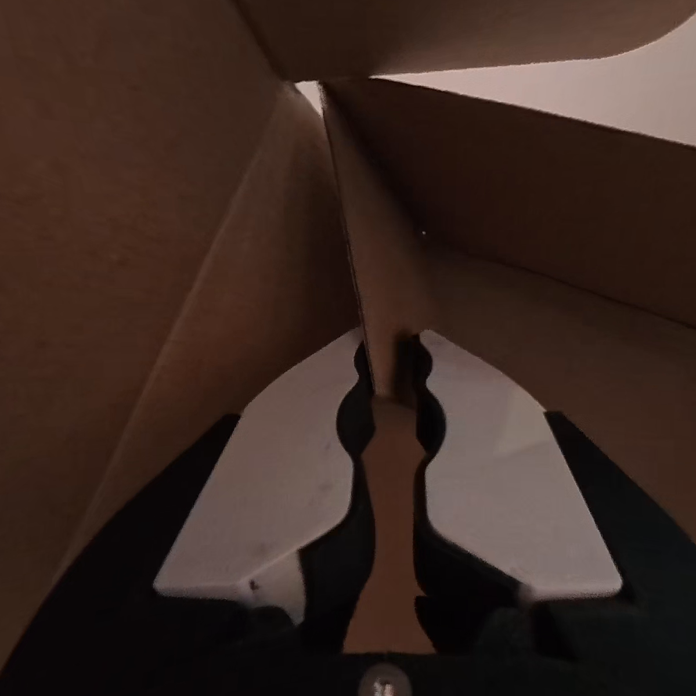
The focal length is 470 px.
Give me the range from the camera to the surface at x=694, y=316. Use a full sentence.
The picture puts the surface at x=694, y=316 at a depth of 142mm.

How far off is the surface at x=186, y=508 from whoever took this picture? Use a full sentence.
Looking through the camera, the surface at x=186, y=508 is about 77mm away.

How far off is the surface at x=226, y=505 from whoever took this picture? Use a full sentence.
The camera sees the surface at x=226, y=505 at a depth of 77mm.

